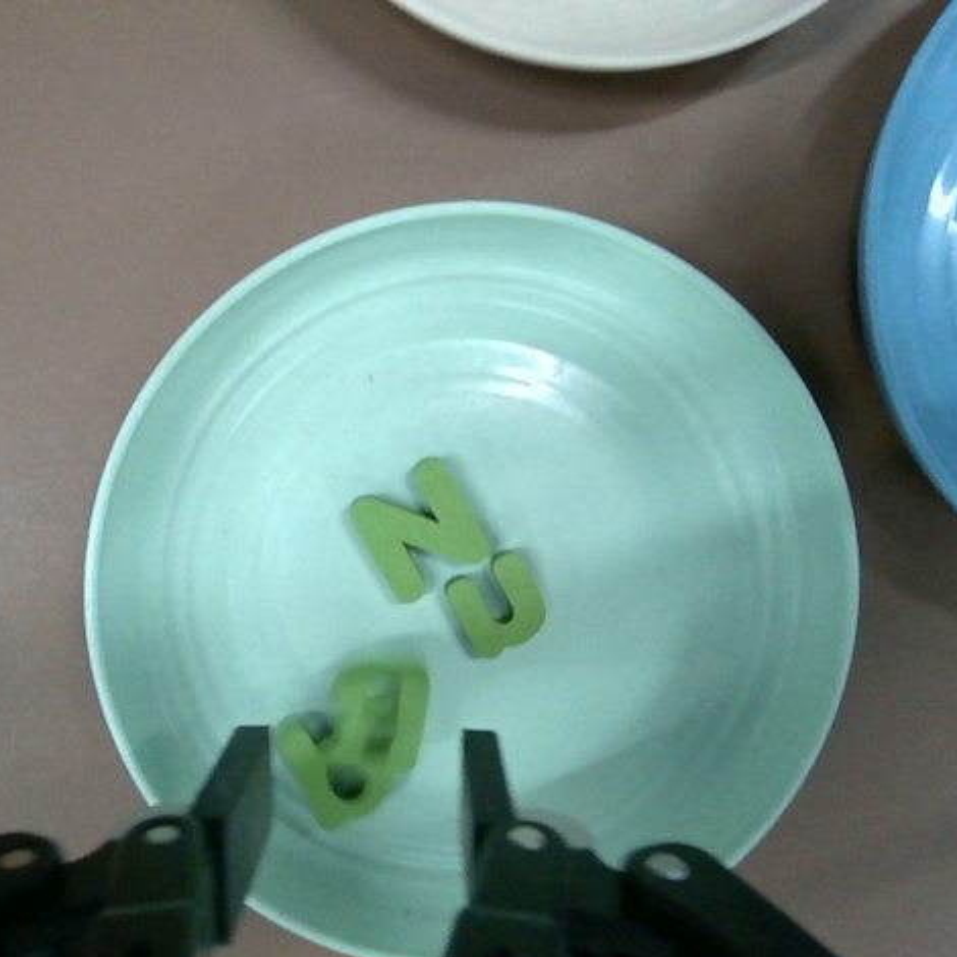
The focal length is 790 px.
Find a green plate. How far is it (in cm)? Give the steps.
Pixel: (163, 469)
Edges: (101, 700), (830, 441)
Size in the image = √((830 − 101)² + (700 − 441)²) = 774 px
Real size ≈ 19.5 cm
Distance from the camera = focal length × real size ÷ size in the image = 790 × 19.5 ÷ 774 = 19.9 cm
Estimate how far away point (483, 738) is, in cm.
15.5
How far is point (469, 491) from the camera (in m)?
0.218
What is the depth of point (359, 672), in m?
0.216
